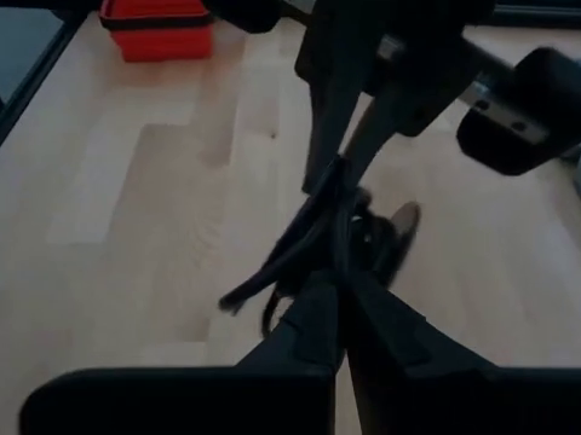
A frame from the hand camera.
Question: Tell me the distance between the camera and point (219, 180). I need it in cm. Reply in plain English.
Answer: The depth of point (219, 180) is 33.7 centimeters.

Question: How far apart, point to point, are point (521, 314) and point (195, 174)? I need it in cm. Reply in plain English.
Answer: Point (521, 314) and point (195, 174) sit about 27.4 centimeters from each other.

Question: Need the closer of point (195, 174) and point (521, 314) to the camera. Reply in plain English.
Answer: Between point (195, 174) and point (521, 314), the one closer to the camera is point (521, 314).

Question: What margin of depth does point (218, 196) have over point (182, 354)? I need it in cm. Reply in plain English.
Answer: The depth of point (218, 196) exceeds that of point (182, 354) by 8.2 centimeters.

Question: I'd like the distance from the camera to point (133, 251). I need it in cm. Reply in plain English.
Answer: The scene depth at point (133, 251) is 29.1 centimeters.

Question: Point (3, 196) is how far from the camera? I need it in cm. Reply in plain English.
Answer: Along the camera's viewing axis, point (3, 196) is 32.0 centimeters out.

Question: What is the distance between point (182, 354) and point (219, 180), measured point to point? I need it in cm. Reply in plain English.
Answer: In the real scene, point (182, 354) and point (219, 180) are separated by 14.9 centimeters, point to point.

